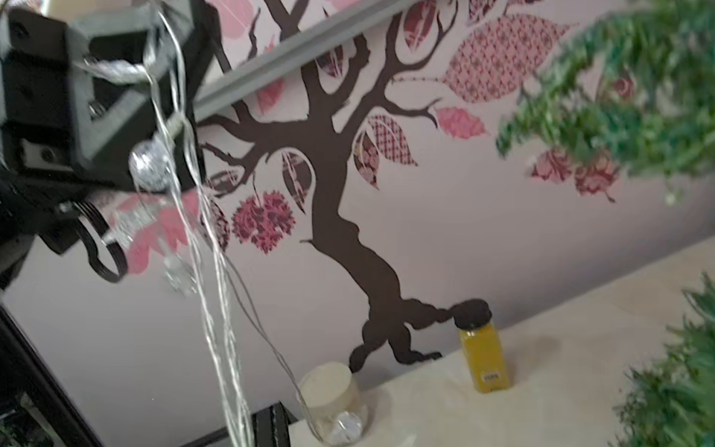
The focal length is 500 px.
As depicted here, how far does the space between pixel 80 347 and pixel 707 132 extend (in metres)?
0.744

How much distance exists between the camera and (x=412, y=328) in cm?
78.2

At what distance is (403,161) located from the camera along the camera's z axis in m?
0.705

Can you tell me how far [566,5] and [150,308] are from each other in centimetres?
65.6

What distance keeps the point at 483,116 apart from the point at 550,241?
8.25 inches

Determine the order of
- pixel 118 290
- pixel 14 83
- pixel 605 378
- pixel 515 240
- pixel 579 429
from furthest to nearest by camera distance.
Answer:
pixel 515 240 → pixel 118 290 → pixel 605 378 → pixel 579 429 → pixel 14 83

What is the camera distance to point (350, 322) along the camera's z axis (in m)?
0.757

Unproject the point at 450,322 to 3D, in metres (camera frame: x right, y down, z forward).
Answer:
(0.138, 0.144, 0.793)

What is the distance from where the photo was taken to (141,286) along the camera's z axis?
0.669 metres

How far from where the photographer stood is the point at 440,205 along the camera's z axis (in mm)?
735

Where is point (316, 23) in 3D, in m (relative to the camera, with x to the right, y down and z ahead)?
(-0.055, -0.221, 0.629)

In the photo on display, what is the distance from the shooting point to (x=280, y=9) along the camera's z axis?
61.6 centimetres

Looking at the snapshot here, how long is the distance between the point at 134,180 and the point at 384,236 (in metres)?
0.519

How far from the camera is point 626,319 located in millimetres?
684

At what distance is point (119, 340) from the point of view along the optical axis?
26.93 inches

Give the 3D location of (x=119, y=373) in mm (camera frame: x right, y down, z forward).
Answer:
(-363, 211, 698)

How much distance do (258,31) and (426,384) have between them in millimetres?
482

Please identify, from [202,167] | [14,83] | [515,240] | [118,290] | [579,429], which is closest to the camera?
[14,83]

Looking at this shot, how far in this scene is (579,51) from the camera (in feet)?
0.557

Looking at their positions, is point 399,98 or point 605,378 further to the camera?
point 399,98

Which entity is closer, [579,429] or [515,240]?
[579,429]

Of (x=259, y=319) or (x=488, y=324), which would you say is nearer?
(x=488, y=324)

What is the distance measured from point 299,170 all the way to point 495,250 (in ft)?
1.025
